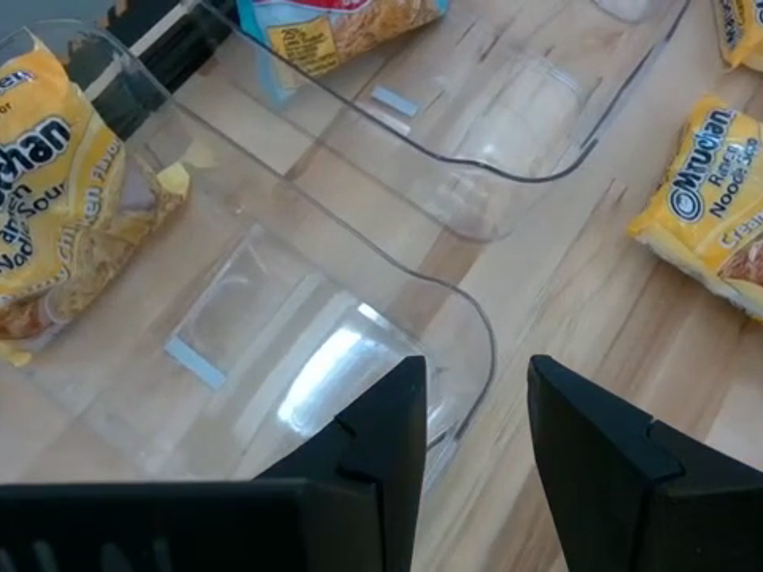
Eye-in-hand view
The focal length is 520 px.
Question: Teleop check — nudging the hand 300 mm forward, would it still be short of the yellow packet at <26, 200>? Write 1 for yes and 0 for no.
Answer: 0

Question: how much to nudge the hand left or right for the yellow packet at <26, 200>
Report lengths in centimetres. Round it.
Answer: left by 19

